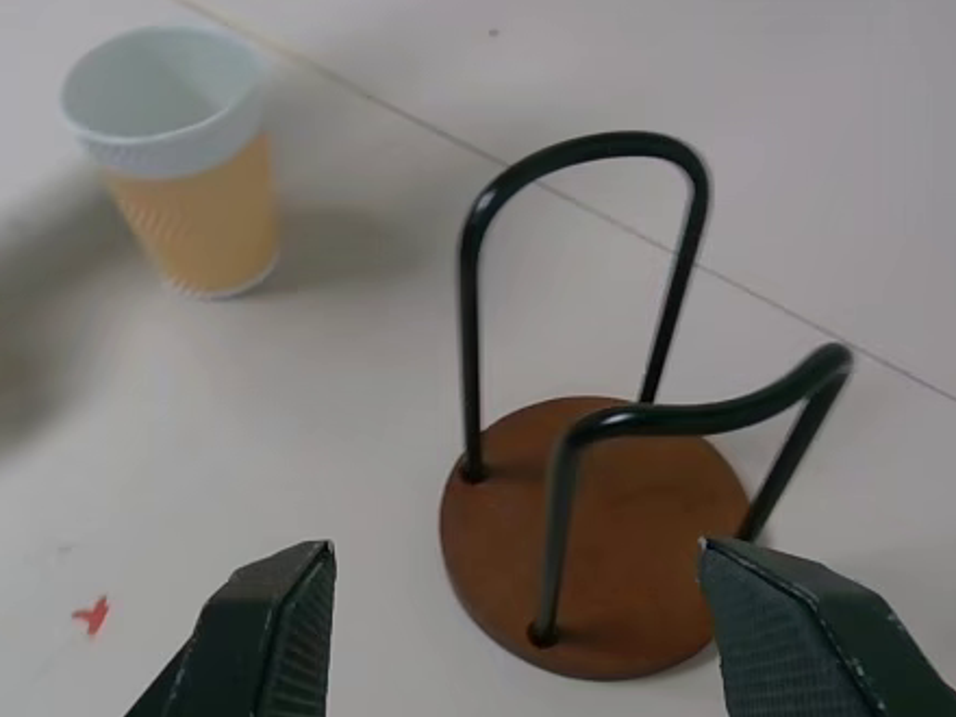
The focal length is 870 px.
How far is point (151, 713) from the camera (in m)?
0.069
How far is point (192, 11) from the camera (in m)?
0.479
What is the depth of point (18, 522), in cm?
30.8
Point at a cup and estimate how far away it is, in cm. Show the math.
Position in the image: (159, 103)
Opposite edges: (156, 29), (181, 289)
Size in the image = sqrt((181 - 156)^2 + (289 - 29)^2) = 261 px
Real size: about 9.7 cm
Depth = focal length * real size / size in the image = 870 * 9.7 / 261 = 32.3 cm
